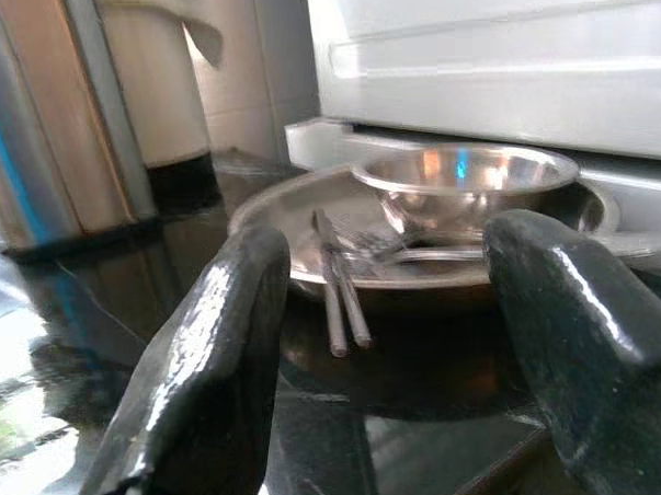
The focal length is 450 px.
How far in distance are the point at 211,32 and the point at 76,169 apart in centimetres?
20.9

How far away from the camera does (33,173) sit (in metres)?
0.295

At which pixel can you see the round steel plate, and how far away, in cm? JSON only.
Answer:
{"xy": [309, 211], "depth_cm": 28.5}

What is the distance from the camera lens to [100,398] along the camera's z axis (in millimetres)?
167

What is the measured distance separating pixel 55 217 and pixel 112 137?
0.071 metres

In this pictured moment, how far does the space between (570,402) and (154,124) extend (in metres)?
0.412

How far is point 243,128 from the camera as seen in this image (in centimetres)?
61.5

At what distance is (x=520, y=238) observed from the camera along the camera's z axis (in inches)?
3.18

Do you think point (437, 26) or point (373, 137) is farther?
point (373, 137)

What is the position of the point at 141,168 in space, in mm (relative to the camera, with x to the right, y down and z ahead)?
(-146, -62, 332)

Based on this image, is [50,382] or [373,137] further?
[373,137]

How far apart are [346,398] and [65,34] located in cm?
28.7

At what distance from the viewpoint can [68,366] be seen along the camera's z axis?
0.612ft

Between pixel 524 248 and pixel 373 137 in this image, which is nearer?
pixel 524 248

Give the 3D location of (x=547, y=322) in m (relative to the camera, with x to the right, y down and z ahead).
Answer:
(0.036, 0.012, 0.071)

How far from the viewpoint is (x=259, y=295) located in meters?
0.068

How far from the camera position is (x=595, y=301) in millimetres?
60

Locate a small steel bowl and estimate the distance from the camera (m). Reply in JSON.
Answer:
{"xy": [463, 177], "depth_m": 0.278}

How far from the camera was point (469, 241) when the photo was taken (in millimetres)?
227
